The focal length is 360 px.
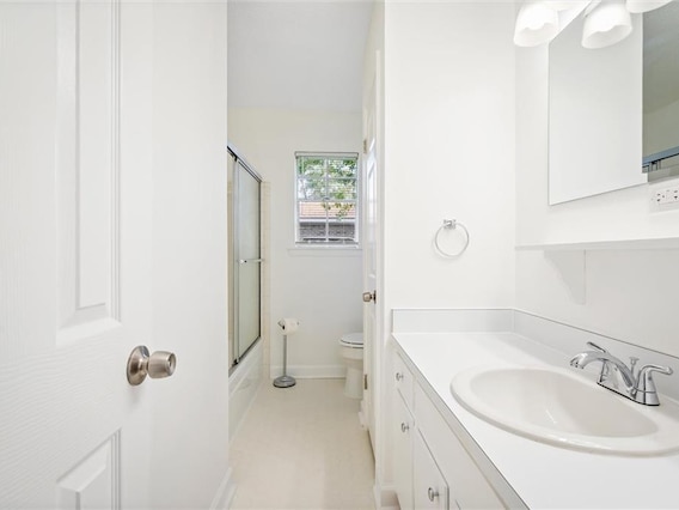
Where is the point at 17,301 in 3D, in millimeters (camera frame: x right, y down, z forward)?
(-375, 54, 418)

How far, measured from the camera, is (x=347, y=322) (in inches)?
131

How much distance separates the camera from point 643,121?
3.09ft

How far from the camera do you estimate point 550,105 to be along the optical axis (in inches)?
51.1

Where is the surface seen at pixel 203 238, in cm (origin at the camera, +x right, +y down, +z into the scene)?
(-50, -6, 131)

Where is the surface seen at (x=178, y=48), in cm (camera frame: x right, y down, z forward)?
(-50, -64, 111)

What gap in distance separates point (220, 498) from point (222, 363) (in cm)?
56

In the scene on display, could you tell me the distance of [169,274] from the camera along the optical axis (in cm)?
103

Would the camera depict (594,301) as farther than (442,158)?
No

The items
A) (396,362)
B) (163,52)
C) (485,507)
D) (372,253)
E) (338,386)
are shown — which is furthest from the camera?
(338,386)

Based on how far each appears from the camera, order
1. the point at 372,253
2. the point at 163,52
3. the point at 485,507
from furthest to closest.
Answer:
the point at 372,253
the point at 163,52
the point at 485,507

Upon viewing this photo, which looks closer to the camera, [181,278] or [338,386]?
[181,278]

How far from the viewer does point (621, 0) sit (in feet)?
3.28

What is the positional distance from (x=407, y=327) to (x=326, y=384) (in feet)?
6.11

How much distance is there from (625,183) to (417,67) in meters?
0.93

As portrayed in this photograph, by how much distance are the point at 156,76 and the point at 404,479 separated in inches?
61.7

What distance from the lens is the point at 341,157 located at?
340cm

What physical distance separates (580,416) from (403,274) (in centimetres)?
78

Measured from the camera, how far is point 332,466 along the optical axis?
1911 mm

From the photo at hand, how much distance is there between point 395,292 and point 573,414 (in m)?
0.75

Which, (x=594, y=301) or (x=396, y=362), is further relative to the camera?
(x=396, y=362)

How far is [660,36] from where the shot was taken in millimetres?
908

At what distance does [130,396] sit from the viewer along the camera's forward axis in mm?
635
